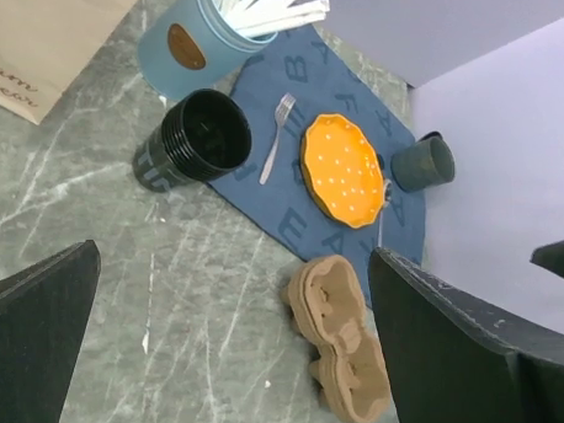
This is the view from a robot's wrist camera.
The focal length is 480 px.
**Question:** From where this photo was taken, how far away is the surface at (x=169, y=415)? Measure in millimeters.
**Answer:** approximately 510mm

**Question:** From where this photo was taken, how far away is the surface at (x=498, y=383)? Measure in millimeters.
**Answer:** approximately 75mm

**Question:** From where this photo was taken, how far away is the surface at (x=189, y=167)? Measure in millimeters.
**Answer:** approximately 473mm

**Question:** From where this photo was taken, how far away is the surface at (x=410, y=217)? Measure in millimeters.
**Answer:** approximately 950mm

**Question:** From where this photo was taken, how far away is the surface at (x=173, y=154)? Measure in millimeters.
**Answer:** approximately 472mm

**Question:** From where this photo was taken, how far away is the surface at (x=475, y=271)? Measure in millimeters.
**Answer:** approximately 937mm

